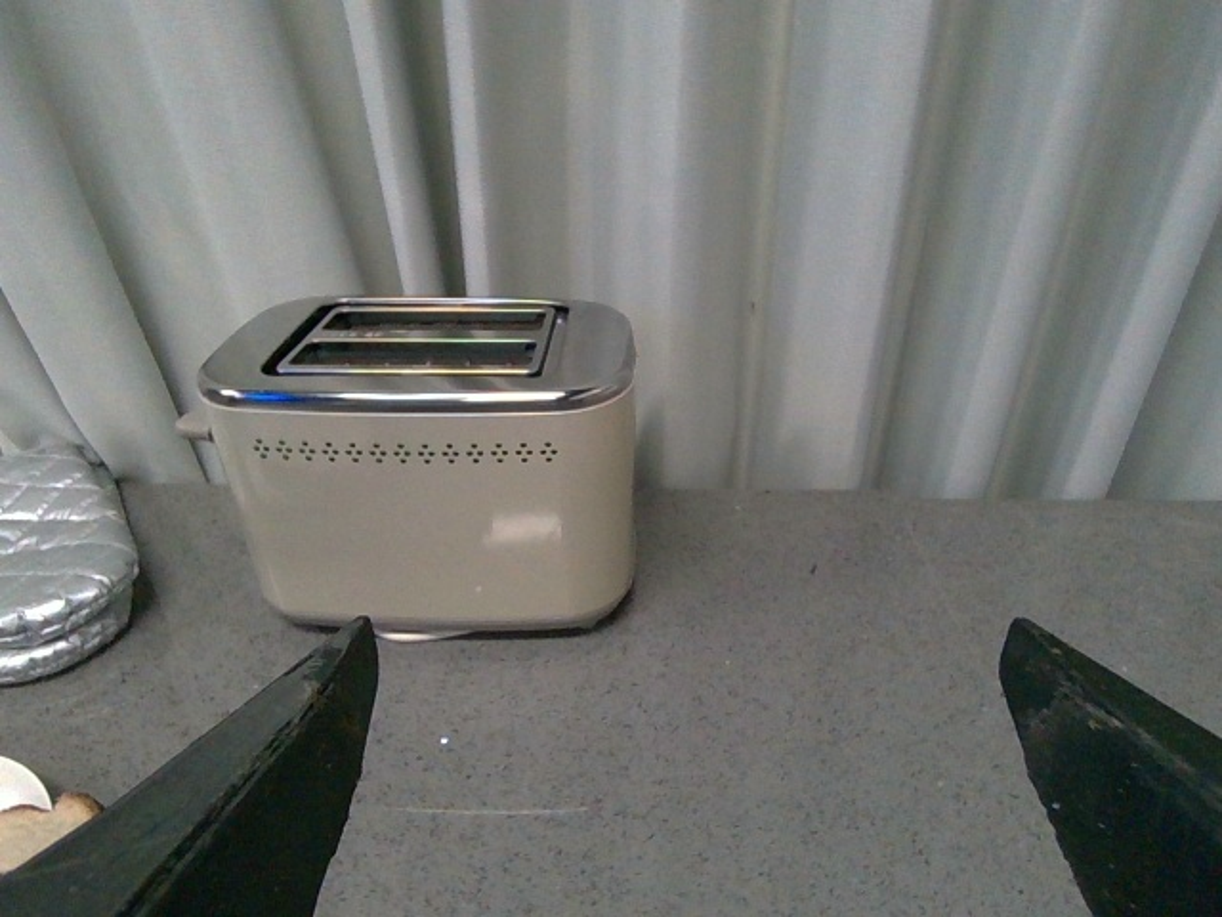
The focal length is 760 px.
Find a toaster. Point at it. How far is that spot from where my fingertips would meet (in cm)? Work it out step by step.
Where the fingertips would meet: pixel (671, 638), depth ≈ 10.0 cm
Toaster: pixel (426, 453), depth ≈ 41.4 cm
Forward = object depth - fingertip depth = 41.4 - 10.0 = 31.4 cm
Right of the fingertips ≈ -10.9 cm
Down from the fingertips ≈ -3.0 cm
Distance = √(forward² + right² + down²) = √(31.4² + (-10.9)² + (-3.0)²) = 33.4 cm
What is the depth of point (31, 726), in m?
0.441
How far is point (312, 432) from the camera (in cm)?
41.0
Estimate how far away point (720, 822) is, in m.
0.385
